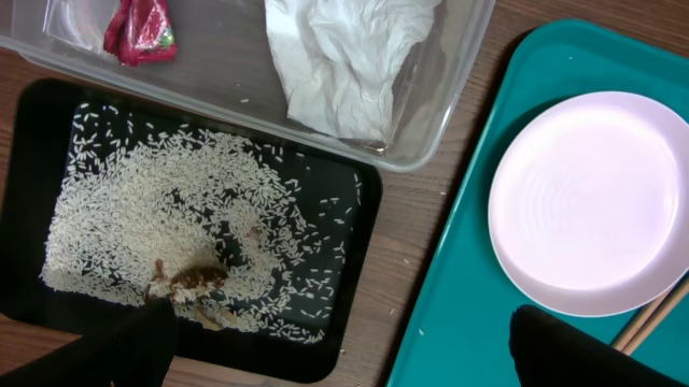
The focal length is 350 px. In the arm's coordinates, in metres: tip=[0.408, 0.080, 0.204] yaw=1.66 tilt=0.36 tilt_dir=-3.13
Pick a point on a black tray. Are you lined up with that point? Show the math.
Black tray: at (70, 312)
Going straight down, the gripper lands at: (337, 211)
Error right in the picture ≈ -0.233 m
Error up in the picture ≈ -0.093 m
Picture right, in the arm's axes = (cos(yaw), sin(yaw)) = (cos(1.66), sin(1.66)) = (-0.089, 0.996)
Picture up, in the arm's axes = (-sin(yaw), cos(yaw)) = (-0.996, -0.089)
Move = error right · picture right + error up · picture up = -0.233 · (-0.089, 0.996) + (-0.093) · (-0.996, -0.089) = (0.113, -0.224) m
Target = tip + move = (0.408, 0.080) + (0.113, -0.224) = (0.521, -0.144) m
Length of the move = √(0.113² + (-0.224)²) = 0.251 m
Lined up (within 0.02 m)? 0.251 ≥ 0.02, so no
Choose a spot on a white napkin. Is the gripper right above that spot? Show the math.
White napkin: at (342, 41)
Going straight down, the gripper lands at: (337, 211)
Error right in the picture ≈ 0.003 m
Error up in the picture ≈ 0.130 m
Picture right, in the arm's axes = (cos(yaw), sin(yaw)) = (cos(1.66), sin(1.66)) = (-0.089, 0.996)
Picture up, in the arm's axes = (-sin(yaw), cos(yaw)) = (-0.996, -0.089)
Move = error right · picture right + error up · picture up = 0.003 · (-0.089, 0.996) + 0.130 · (-0.996, -0.089) = (-0.130, -0.009) m
Target = tip + move = (0.408, 0.080) + (-0.130, -0.009) = (0.278, 0.071) m
Length of the move = √((-0.130)² + (-0.009)²) = 0.130 m
Lined up (within 0.02 m)? 0.130 ≥ 0.02, so no
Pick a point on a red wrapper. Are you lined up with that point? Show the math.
Red wrapper: at (140, 38)
Going straight down, the gripper lands at: (337, 211)
Error right in the picture ≈ -0.150 m
Error up in the picture ≈ 0.134 m
Picture right, in the arm's axes = (cos(yaw), sin(yaw)) = (cos(1.66), sin(1.66)) = (-0.089, 0.996)
Picture up, in the arm's axes = (-sin(yaw), cos(yaw)) = (-0.996, -0.089)
Move = error right · picture right + error up · picture up = -0.150 · (-0.089, 0.996) + 0.134 · (-0.996, -0.089) = (-0.120, -0.161) m
Target = tip + move = (0.408, 0.080) + (-0.120, -0.161) = (0.288, -0.081) m
Length of the move = √((-0.120)² + (-0.161)²) = 0.201 m
Lined up (within 0.02 m)? 0.201 ≥ 0.02, so no
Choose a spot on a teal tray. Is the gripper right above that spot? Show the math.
Teal tray: at (575, 59)
Going straight down, the gripper lands at: (337, 211)
Error right in the picture ≈ 0.199 m
Error up in the picture ≈ 0.131 m
Picture right, in the arm's axes = (cos(yaw), sin(yaw)) = (cos(1.66), sin(1.66)) = (-0.089, 0.996)
Picture up, in the arm's axes = (-sin(yaw), cos(yaw)) = (-0.996, -0.089)
Move = error right · picture right + error up · picture up = 0.199 · (-0.089, 0.996) + 0.131 · (-0.996, -0.089) = (-0.148, 0.187) m
Target = tip + move = (0.408, 0.080) + (-0.148, 0.187) = (0.260, 0.267) m
Length of the move = √((-0.148)² + 0.187²) = 0.238 m
Lined up (within 0.02 m)? 0.238 ≥ 0.02, so no
